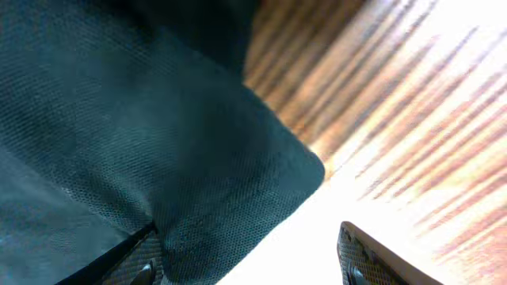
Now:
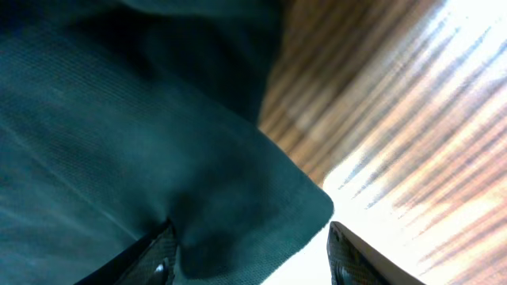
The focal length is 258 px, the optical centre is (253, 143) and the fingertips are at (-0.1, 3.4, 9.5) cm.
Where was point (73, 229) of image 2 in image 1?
[43, 202]
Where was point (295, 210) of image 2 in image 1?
[278, 175]
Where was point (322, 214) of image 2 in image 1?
[308, 177]
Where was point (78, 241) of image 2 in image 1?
[49, 214]
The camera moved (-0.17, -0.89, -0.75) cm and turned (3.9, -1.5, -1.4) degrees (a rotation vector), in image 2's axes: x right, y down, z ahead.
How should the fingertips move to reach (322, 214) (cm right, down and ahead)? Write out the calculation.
In image 1: (308, 177)
Lens distortion: small
Without the rotation = (308, 177) rotated by (-3.9, 1.5, 1.4) degrees = (315, 197)
Disparity in y = 197 - 214 = -17 px
Pixels from centre = 197 - 143 = 54 px
Depth = (focal length * move down - pixels from centre * move ahead) / disparity = (258 * (-0.89) - 54 * (-0.75)) / (-17) = (-229.62 - (-40.5)) / (-17) = -189.12 / (-17) = 11.1 cm
Right of the camera = (x - centre x) * depth / focal length = (322 - 253) * 11.1 / 258 = 3.0 cm
Down from the camera = (y - centre y) * depth / focal length = (214 - 143) * 11.1 / 258 = 3.1 cm
From the fingertips = (right, down, depth) - fingertips = (3.0, 3.1, 11.1) - (-0.1, 3.4, 9.5) = (3.1, -0.3, 1.6) cm
Would closing now pinch that exact spot? no
